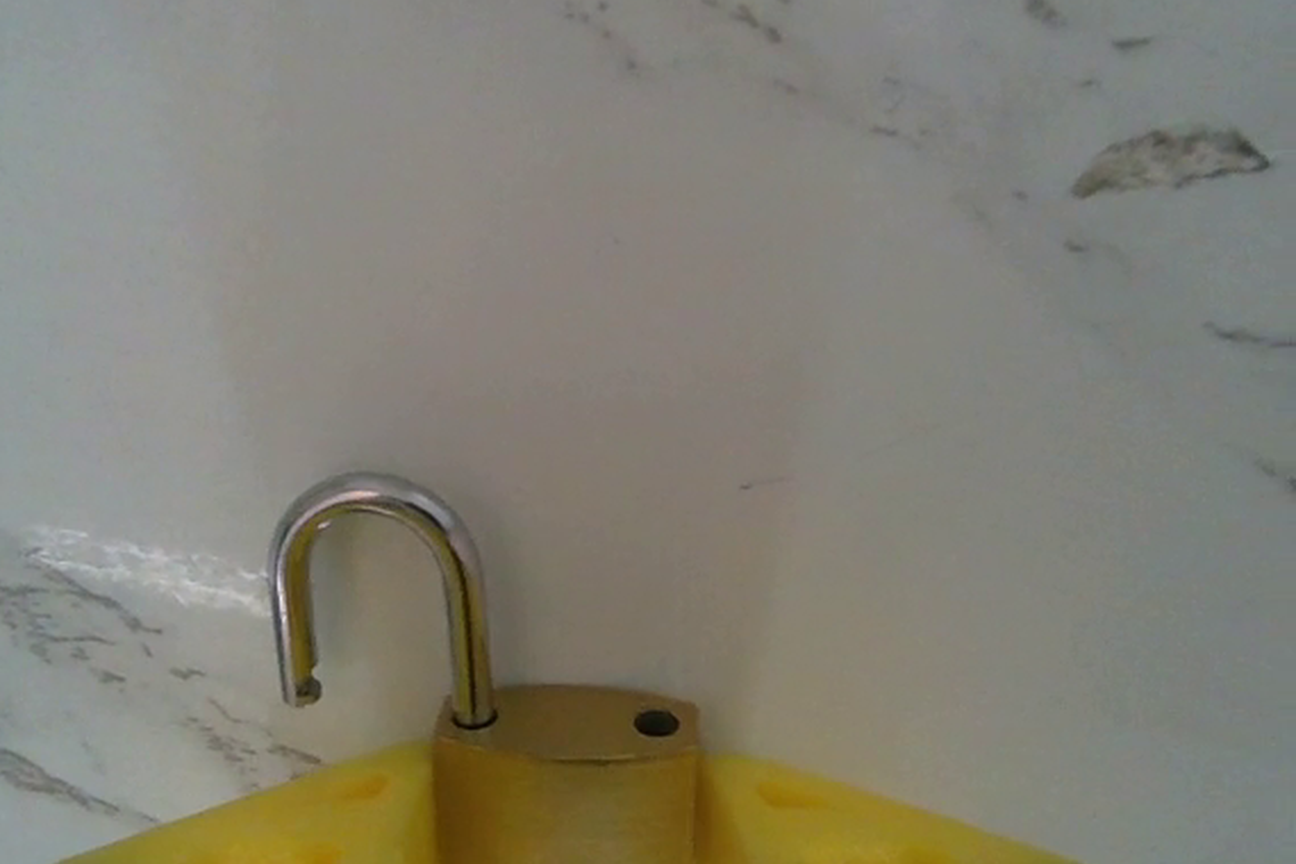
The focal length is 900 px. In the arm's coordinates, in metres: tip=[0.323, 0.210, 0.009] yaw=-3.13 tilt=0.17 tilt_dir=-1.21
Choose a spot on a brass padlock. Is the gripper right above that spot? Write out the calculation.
Brass padlock: at (565, 821)
Going straight down, the gripper lands at: (573, 789)
Error right in the image ≈ 0.000 m
Error up in the image ≈ 0.004 m
Image right, in the arm's axes = (cos(yaw), sin(yaw)) = (cos(-3.13), sin(-3.13)) = (-1.000, -0.012)
Image up, in the arm's axes = (-sin(yaw), cos(yaw)) = (0.012, -1.000)
Move = error right · image right + error up · image up = 0.000 · (-1.000, -0.012) + 0.004 · (0.012, -1.000) = (0.000, -0.004) m
Goal = tip + move = (0.323, 0.210) + (0.000, -0.004) = (0.323, 0.206) m
Distance to move = √(0.000² + (-0.004)²) = 0.004 m
Lined up (within 0.02 m)? 0.004 < 0.02, so yes
